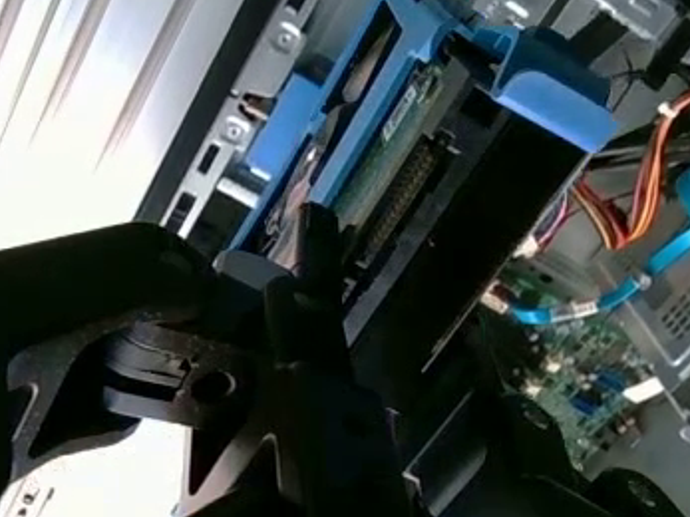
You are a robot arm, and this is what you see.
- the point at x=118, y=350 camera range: 10.2 centimetres.
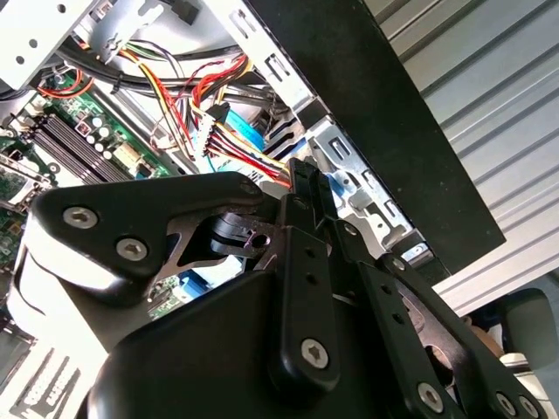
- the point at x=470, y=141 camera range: 34.5 centimetres.
